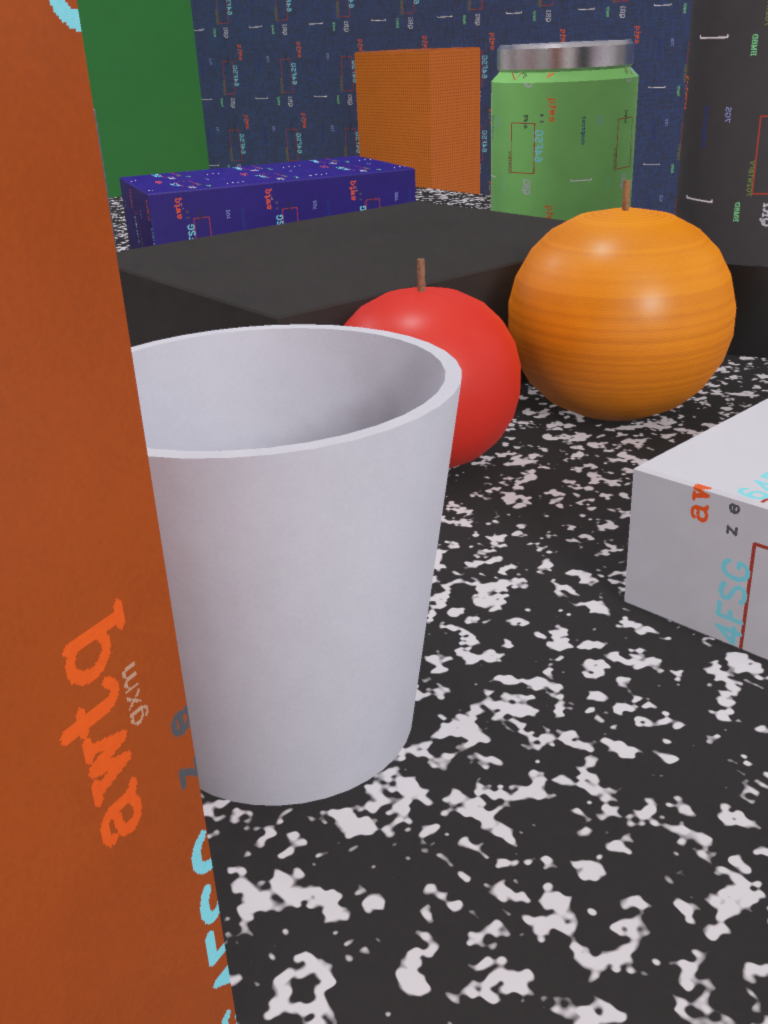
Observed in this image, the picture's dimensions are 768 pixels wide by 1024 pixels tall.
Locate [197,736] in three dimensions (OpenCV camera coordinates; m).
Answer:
(-0.036, 0.043, 0.190)

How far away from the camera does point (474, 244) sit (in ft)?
1.403

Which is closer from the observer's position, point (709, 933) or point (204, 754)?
point (709, 933)

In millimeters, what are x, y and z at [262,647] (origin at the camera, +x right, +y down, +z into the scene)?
(-21, 24, 173)

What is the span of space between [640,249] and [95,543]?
0.272m

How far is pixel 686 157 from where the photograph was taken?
0.440m

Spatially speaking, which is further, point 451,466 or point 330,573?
point 451,466

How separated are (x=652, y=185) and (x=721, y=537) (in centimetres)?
369.7

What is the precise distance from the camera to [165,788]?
124 millimetres

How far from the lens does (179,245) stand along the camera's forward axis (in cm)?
45.6

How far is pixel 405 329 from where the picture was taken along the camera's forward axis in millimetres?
304

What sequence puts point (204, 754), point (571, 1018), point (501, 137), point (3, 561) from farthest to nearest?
point (501, 137)
point (204, 754)
point (571, 1018)
point (3, 561)

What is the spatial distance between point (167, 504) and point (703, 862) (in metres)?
0.113

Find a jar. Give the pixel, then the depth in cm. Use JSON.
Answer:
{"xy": [562, 127], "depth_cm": 58.6}

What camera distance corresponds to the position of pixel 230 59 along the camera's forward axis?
3961 mm

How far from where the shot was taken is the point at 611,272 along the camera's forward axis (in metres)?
0.333

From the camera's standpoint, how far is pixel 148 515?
11.2 cm

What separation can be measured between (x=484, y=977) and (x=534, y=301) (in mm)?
246
